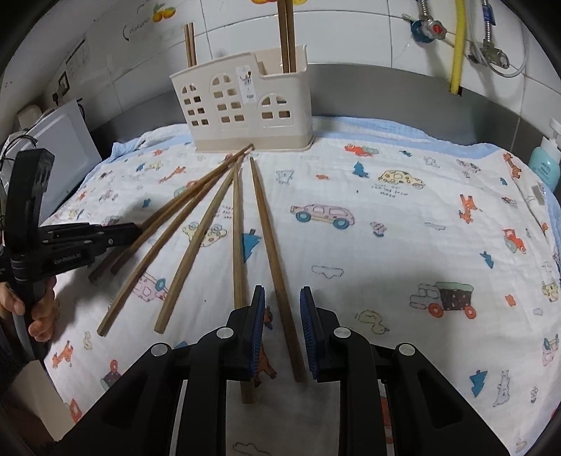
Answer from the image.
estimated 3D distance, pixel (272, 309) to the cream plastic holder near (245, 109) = 9.4 inches
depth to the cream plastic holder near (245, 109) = 9.4 inches
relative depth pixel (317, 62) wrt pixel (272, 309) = 5.3 inches
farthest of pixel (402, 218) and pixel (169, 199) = pixel (169, 199)
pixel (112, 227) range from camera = 7.0 inches
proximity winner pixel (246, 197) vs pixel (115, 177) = pixel (246, 197)
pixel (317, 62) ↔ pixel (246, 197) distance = 10.9 inches
